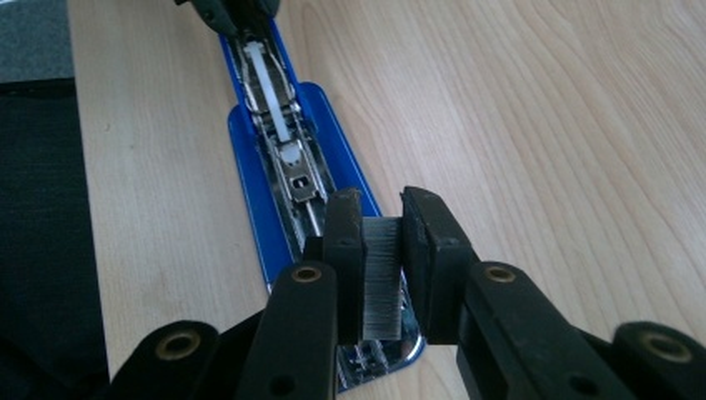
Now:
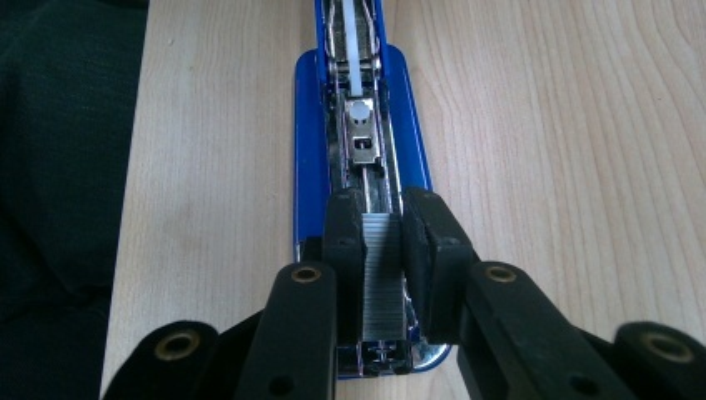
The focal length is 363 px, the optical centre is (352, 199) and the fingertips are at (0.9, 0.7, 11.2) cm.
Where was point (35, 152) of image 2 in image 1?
[2, 265]
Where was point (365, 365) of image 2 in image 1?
[347, 376]
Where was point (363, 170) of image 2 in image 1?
[307, 205]
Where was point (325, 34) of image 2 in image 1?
[244, 92]
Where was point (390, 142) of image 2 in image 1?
[326, 173]
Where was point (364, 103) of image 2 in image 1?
[293, 145]
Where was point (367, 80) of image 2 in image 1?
[292, 123]
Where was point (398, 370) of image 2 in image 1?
[378, 375]
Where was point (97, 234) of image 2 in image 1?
[84, 325]
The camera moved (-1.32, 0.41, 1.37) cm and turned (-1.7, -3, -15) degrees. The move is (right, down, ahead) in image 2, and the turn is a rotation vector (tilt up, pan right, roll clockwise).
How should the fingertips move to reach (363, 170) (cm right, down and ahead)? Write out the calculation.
In image 1: (307, 205)
Lens distortion: small
Corrected for the turn = (307, 205) rotated by (1.7, 3, 15) degrees = (327, 185)
Parallax in x = 327 - 363 = -36 px
Pixels from centre = 327 - 352 = -25 px
Depth = (focal length * move right - pixels from centre * move ahead) / parallax = (363 * (-1.32) - (-25) * 1.37) / (-36) = (-479.16 - (-34.25)) / (-36) = -444.91 / (-36) = 12.4 cm
Right of the camera = (x - centre x) * depth / focal length = (363 - 352) * 12.4 / 363 = 0.4 cm
Down from the camera = (y - centre y) * depth / focal length = (170 - 199) * 12.4 / 363 = -1.0 cm
From the fingertips = (right, down, depth) - fingertips = (0.4, -1.0, 12.4) - (0.9, 0.7, 11.2) = (-0.5, -1.7, 1.2) cm
Would closing now pinch that exact spot? no
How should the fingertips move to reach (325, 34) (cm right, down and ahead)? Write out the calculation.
In image 1: (244, 92)
Lens distortion: small
Corrected for the turn = (244, 92) rotated by (1.7, 3, 15) degrees = (296, 60)
Parallax in x = 296 - 325 = -29 px
Pixels from centre = 296 - 352 = -56 px
Depth = (focal length * move right - pixels from centre * move ahead) / parallax = (363 * (-1.32) - (-56) * 1.37) / (-29) = (-479.16 - (-76.72)) / (-29) = -402.44 / (-29) = 13.9 cm
Right of the camera = (x - centre x) * depth / focal length = (325 - 352) * 13.9 / 363 = -1.0 cm
Down from the camera = (y - centre y) * depth / focal length = (34 - 199) * 13.9 / 363 = -6.3 cm
From the fingertips = (right, down, depth) - fingertips = (-1.0, -6.3, 13.9) - (0.9, 0.7, 11.2) = (-1.9, -7.0, 2.7) cm
Would closing now pinch that exact spot? no
